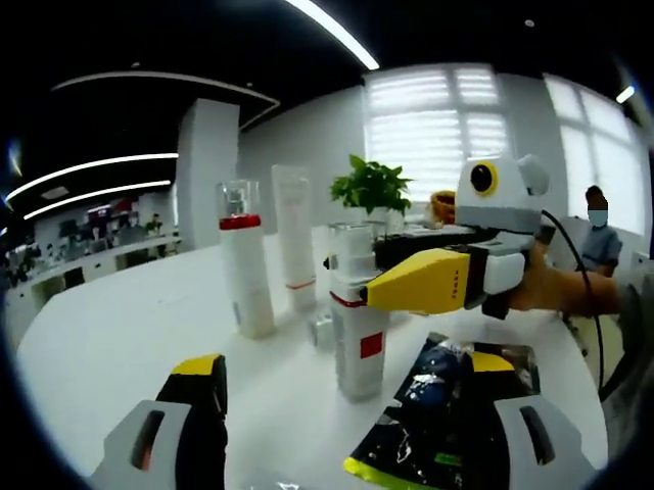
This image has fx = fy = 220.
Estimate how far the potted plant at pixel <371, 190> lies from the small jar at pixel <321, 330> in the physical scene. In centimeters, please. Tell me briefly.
Somewhere around 78.6 cm.
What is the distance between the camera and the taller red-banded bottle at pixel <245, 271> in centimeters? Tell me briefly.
19.6 cm or so.
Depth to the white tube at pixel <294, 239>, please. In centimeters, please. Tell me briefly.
26.1 cm.
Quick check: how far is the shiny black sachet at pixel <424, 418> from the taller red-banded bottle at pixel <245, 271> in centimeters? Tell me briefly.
Roughly 19.4 cm in a straight line.
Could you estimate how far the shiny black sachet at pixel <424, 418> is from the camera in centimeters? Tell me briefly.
I'd say 10.3 cm.
